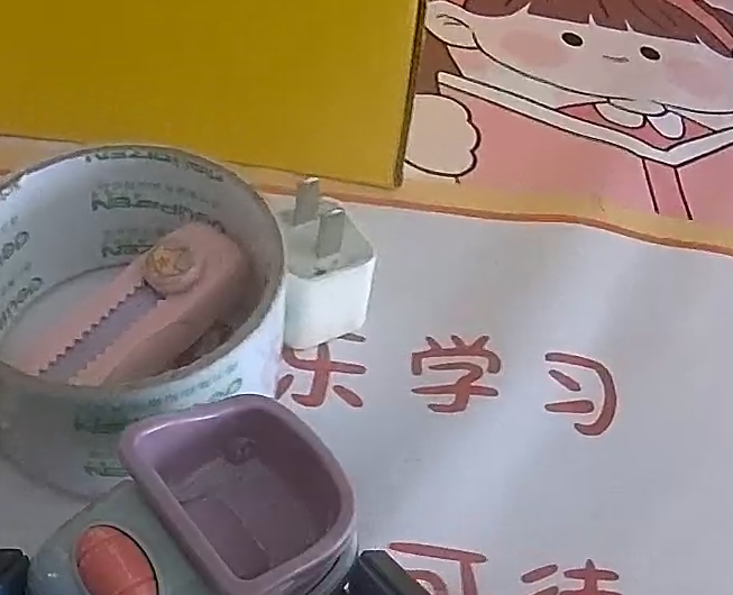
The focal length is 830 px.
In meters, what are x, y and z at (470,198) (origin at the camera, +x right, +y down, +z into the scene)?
(0.035, -0.033, 0.275)

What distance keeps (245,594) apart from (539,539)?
11.2 centimetres

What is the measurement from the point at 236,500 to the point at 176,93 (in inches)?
6.47

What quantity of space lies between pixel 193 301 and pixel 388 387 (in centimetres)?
5.7

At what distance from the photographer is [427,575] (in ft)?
0.627

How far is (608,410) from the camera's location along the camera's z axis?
0.747ft

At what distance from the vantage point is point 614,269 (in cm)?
26.1

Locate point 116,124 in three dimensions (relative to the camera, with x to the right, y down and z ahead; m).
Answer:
(-0.081, -0.058, 0.264)

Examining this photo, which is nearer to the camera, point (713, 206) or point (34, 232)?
point (34, 232)

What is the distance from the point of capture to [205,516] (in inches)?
4.73

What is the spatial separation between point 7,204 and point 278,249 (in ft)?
0.230

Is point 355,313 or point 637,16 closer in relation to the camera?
point 355,313

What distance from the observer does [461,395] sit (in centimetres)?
22.5

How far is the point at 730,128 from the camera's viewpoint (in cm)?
32.2

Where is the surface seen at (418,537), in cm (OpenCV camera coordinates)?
(1.4, 5.7, 19.7)

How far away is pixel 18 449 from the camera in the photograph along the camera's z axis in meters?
0.181

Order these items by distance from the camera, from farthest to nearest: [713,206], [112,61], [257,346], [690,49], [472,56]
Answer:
[690,49]
[472,56]
[713,206]
[112,61]
[257,346]

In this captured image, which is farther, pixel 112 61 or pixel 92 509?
pixel 112 61

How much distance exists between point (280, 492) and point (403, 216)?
15.3 cm

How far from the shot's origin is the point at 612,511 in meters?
0.208

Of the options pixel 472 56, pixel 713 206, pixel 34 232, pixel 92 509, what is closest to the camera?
pixel 92 509

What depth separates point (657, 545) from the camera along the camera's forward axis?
20.3 centimetres

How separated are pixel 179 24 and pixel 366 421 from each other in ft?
0.407
